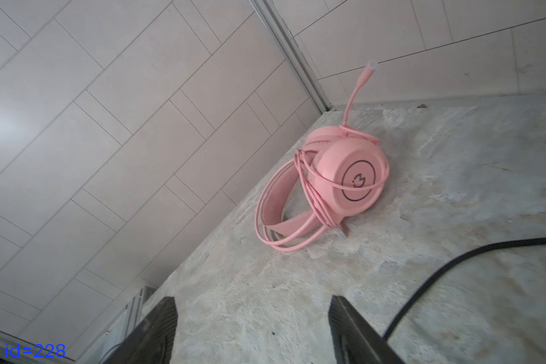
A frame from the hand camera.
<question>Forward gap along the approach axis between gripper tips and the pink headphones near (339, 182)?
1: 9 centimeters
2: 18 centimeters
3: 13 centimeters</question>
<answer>2: 18 centimeters</answer>
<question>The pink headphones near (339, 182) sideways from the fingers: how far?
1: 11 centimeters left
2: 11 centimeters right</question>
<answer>2: 11 centimeters right</answer>
